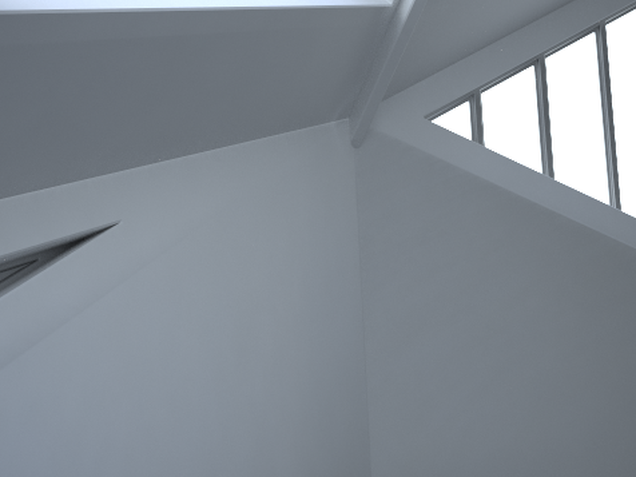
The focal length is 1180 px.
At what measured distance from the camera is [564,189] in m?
18.6

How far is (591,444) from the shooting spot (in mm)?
18024

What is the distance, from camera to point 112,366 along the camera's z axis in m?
11.1

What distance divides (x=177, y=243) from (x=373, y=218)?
17.5ft

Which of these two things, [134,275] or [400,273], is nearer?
[134,275]

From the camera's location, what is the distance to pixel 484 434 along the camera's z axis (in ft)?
56.8

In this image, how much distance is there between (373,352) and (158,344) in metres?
5.57

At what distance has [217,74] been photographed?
40.5ft

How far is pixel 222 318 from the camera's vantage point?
13.1 m

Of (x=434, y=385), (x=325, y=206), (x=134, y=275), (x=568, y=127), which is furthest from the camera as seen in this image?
(x=568, y=127)

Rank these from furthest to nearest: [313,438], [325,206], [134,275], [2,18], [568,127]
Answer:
1. [568,127]
2. [325,206]
3. [313,438]
4. [134,275]
5. [2,18]

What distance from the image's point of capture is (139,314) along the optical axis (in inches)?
456

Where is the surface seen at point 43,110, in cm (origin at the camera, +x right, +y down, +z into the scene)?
(-229, -107, 991)

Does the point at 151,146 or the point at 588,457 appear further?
the point at 588,457

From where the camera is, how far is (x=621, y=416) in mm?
18327

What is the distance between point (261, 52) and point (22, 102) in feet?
12.9

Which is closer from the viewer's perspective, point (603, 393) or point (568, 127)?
point (603, 393)

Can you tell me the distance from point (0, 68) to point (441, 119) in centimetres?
1059

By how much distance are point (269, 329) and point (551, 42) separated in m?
7.75

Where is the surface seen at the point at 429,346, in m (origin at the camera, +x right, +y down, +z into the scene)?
(1.62, 1.57, 17.20)

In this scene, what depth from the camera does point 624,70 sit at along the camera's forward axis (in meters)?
20.2

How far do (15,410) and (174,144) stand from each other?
390 cm

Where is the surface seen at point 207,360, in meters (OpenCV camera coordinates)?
(-1.18, 1.30, 12.69)
